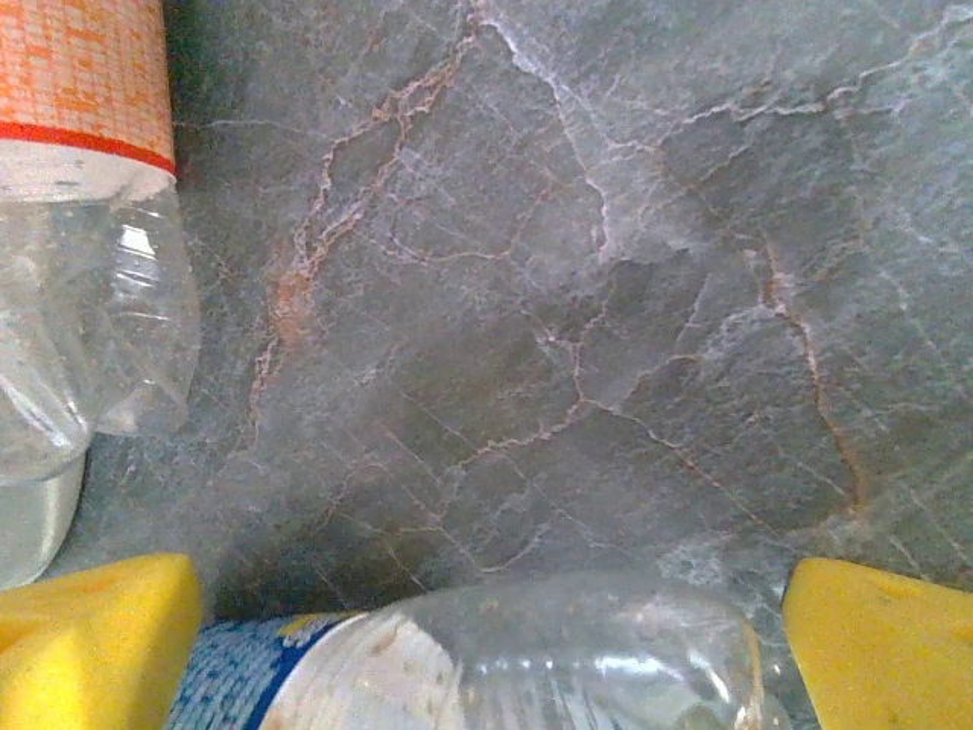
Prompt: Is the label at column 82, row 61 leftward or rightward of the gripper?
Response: Left

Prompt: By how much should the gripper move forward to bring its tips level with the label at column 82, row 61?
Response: 2.0 cm

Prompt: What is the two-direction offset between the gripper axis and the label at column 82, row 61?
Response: 5.6 cm left, 7.4 cm up

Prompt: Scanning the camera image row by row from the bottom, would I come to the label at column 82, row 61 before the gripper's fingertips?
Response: No

